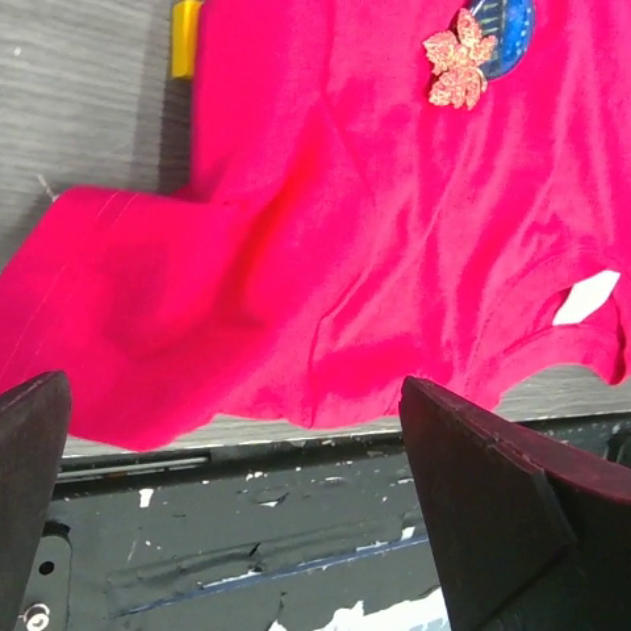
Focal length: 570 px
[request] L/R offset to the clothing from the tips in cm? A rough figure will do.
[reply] 6 centimetres to the right
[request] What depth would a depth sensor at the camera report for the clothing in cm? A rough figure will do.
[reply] 26 centimetres
